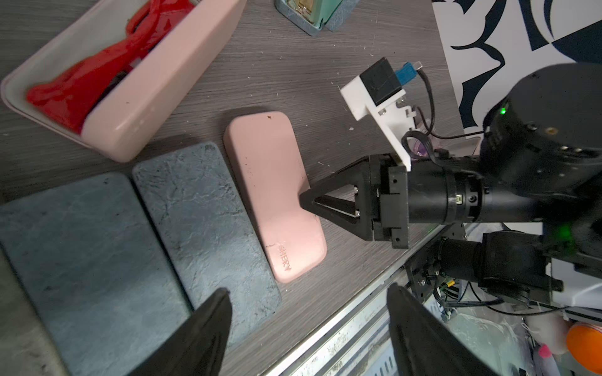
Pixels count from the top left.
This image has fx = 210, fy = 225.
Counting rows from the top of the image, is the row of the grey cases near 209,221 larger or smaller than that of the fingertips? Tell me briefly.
The row number is smaller for the grey cases near 209,221.

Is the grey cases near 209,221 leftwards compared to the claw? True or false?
true

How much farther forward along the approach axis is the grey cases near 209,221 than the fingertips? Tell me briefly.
3.1 in or so.

